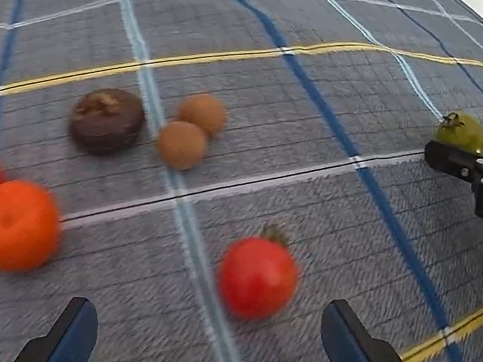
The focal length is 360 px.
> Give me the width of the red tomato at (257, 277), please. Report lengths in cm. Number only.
3.2
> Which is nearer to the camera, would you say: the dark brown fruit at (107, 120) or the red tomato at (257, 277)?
red tomato
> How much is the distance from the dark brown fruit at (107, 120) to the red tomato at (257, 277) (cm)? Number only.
10.4
